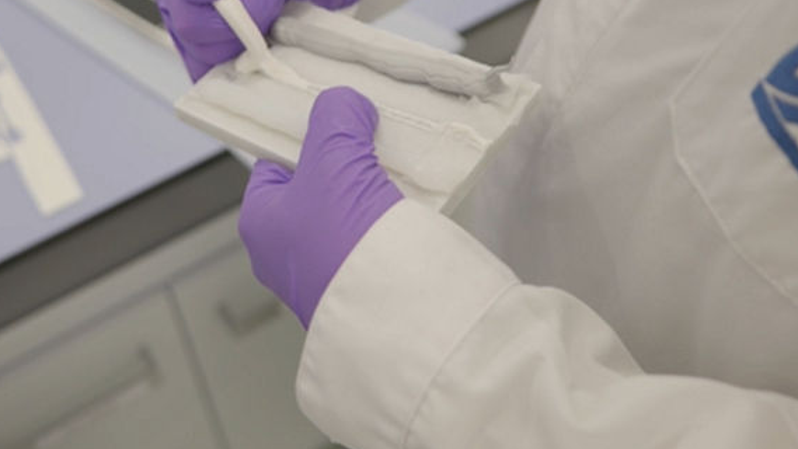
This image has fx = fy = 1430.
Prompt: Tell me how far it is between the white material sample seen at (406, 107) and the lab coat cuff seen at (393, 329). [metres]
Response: 0.132

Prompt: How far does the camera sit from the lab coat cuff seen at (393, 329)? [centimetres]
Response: 56.2

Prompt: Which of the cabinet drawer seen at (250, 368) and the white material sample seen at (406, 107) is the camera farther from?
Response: cabinet drawer

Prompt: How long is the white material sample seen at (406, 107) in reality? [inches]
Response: 5.9

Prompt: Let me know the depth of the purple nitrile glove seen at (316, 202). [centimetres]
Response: 60.6

